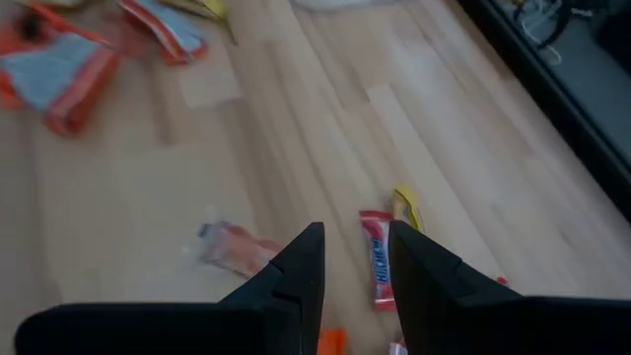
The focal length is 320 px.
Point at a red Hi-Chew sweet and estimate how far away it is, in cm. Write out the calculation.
Location: (376, 218)
Endpoints: (375, 211), (379, 309)
Size in the image = √((379 − 375)² + (309 − 211)²) = 98 px
True size ≈ 6.0 cm
Depth = focal length × true size ÷ size in the image = 320 × 6.0 ÷ 98 = 19.6 cm
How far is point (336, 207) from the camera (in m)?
0.21
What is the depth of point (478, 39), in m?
0.32
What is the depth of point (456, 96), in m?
0.28
